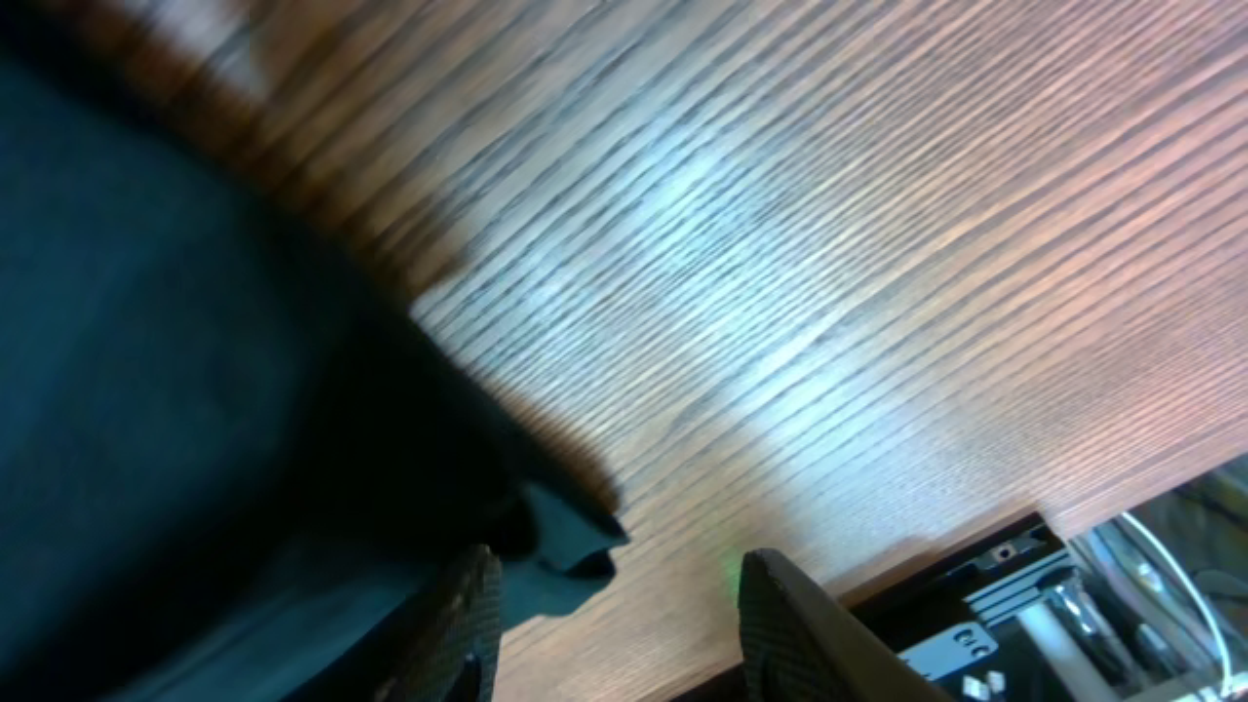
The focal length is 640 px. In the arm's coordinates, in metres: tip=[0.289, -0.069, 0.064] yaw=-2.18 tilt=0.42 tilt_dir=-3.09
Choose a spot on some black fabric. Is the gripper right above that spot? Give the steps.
Black fabric: at (262, 459)
Spot straight below the gripper: (538, 294)
Offset right in the picture ~ -0.067 m
Offset up in the picture ~ -0.025 m
Picture right, in the arm's axes = (cos(yaw), sin(yaw)) = (cos(-2.18), sin(-2.18)) = (-0.572, -0.820)
Picture up, in the arm's axes = (-sin(yaw), cos(yaw)) = (0.820, -0.572)
Move = offset right * picture right + offset up * picture up = -0.067 * (-0.572, -0.820) + (-0.025) * (0.820, -0.572) = (0.018, 0.069) m
New position = tip + move = (0.289, -0.069) + (0.018, 0.069) = (0.307, 0.000) m
Length of the move = sqrt(0.018**2 + 0.069**2) = 0.071 m
Lined up (within 0.02 m)? 0.071 >= 0.02, so no
